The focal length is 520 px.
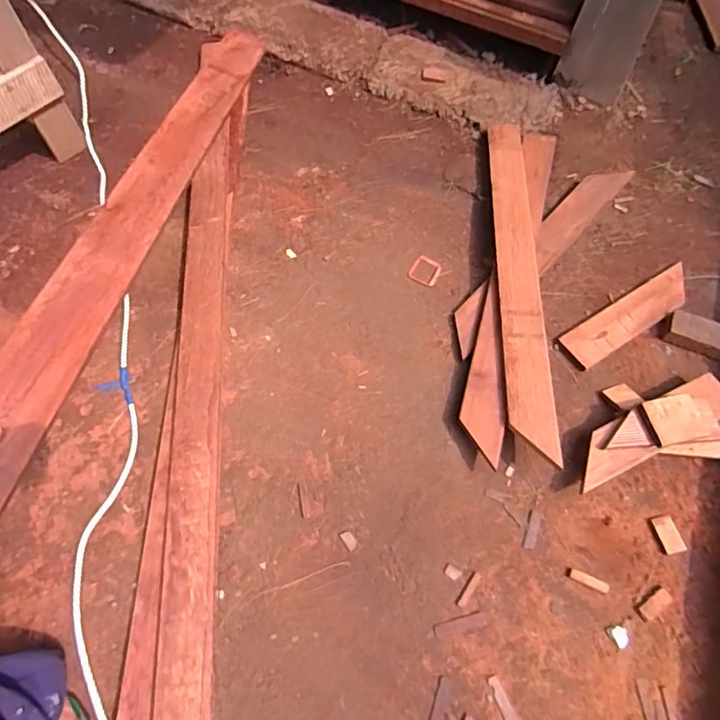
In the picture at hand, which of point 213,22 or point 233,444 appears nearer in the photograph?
point 233,444

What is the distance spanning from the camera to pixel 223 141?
1380 mm

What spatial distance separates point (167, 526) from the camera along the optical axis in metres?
0.901

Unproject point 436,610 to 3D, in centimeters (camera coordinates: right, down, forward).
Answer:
(13.0, 42.5, 87.8)

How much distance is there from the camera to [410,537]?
934 millimetres

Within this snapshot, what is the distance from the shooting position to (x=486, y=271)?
47.47 inches

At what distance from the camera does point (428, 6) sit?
4.803ft

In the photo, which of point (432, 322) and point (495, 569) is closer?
point (495, 569)

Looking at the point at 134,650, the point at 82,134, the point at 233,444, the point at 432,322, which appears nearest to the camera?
the point at 134,650

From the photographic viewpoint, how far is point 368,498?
0.971 metres

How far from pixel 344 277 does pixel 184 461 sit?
544 millimetres

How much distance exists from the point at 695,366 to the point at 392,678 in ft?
2.901

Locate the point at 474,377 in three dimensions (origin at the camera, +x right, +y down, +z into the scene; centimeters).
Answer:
(22.9, 3.6, 103.8)

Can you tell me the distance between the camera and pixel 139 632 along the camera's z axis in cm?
83.8

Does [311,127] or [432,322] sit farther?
[311,127]

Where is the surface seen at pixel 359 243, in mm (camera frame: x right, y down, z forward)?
(-1, -285, 1266)

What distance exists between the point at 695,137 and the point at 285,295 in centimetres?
120.5

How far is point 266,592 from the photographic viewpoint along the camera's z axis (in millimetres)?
886

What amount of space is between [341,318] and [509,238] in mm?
434

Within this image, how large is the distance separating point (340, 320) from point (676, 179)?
0.971 m

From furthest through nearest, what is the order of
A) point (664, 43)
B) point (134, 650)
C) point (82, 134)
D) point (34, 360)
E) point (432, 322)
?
point (664, 43), point (82, 134), point (432, 322), point (134, 650), point (34, 360)

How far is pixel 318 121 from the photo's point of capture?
1.457 m

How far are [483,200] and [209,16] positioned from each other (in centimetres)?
107.4
